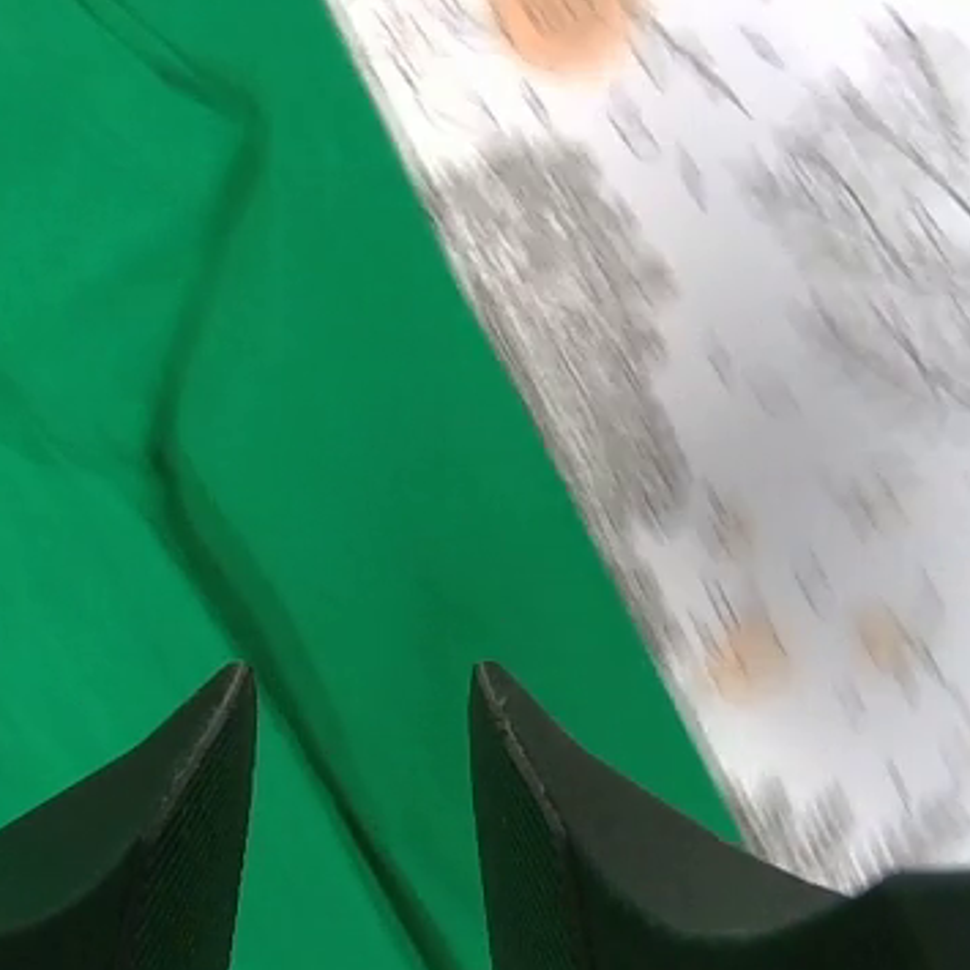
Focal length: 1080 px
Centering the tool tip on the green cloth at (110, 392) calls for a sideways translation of 6.0 cm left.
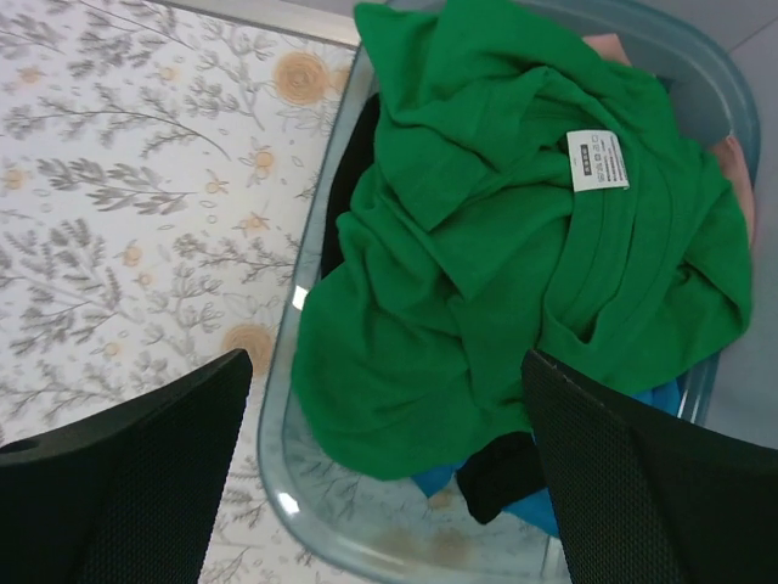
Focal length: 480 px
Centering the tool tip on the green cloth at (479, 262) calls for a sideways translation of 4.2 cm right.
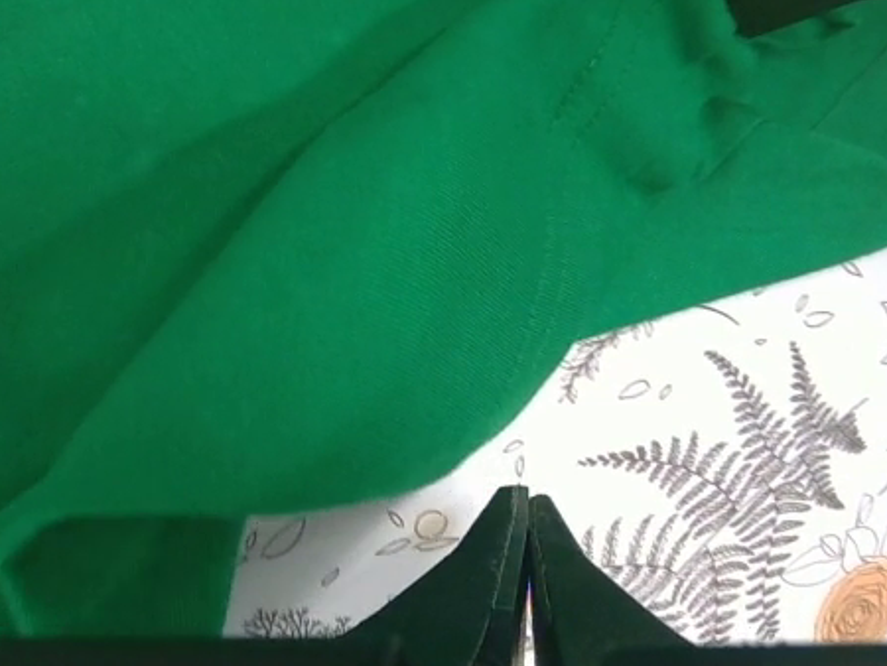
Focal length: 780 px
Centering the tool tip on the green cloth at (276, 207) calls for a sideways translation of 3.8 cm left.
